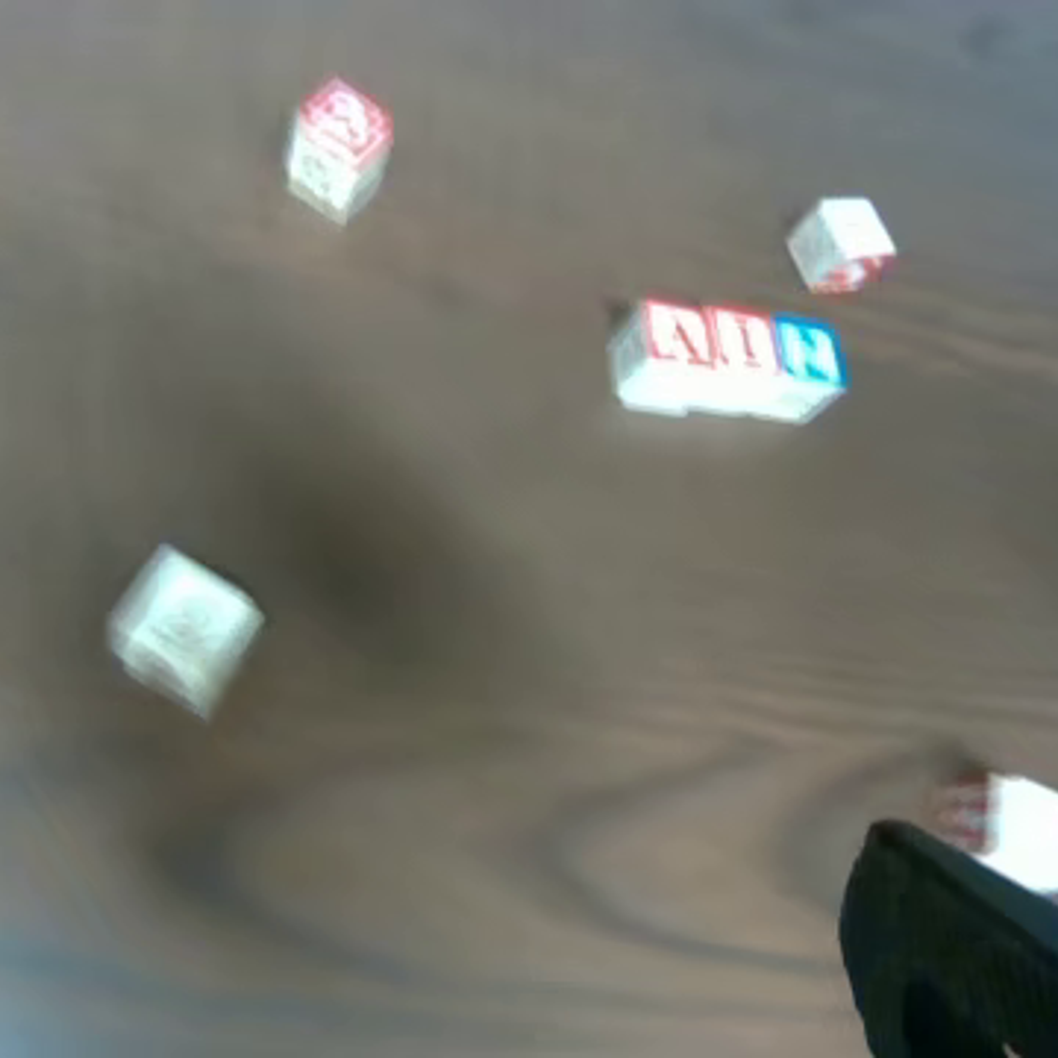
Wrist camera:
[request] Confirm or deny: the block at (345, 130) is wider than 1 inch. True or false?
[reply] true
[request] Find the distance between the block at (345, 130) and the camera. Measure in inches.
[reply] Depth: 14.7 inches.
